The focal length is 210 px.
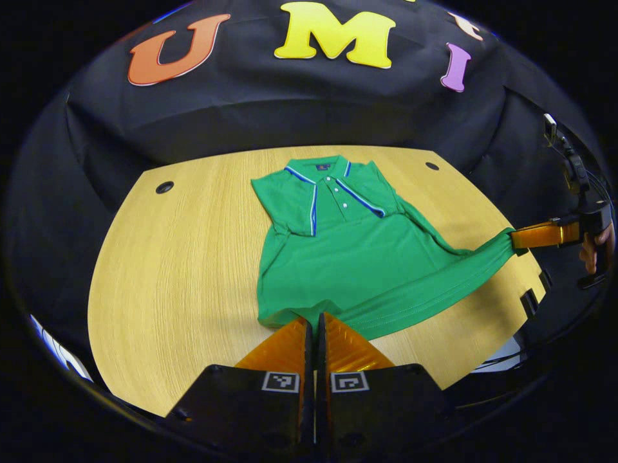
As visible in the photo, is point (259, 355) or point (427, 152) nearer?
point (259, 355)

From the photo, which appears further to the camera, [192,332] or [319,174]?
[319,174]

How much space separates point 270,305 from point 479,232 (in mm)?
497

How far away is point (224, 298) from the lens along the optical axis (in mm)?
256

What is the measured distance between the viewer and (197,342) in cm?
20.5

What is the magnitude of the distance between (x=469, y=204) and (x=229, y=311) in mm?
639

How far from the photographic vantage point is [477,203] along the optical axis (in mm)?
465

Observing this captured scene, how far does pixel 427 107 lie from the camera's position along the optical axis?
495 mm

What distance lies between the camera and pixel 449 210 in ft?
1.387

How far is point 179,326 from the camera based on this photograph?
0.705 ft

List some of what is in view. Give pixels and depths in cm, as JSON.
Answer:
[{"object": "worktop", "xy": [166, 271], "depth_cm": 27.1}]

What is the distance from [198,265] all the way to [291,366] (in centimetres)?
26.5

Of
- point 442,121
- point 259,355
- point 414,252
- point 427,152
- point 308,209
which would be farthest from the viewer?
point 427,152

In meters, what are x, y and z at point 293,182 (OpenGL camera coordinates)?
(-0.035, 0.121, -0.440)

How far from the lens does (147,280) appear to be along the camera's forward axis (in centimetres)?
25.4

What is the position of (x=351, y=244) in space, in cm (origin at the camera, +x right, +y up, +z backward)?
(7.0, -2.3, -33.1)

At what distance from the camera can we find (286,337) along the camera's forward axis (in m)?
0.110

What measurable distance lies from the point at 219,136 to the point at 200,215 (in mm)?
313
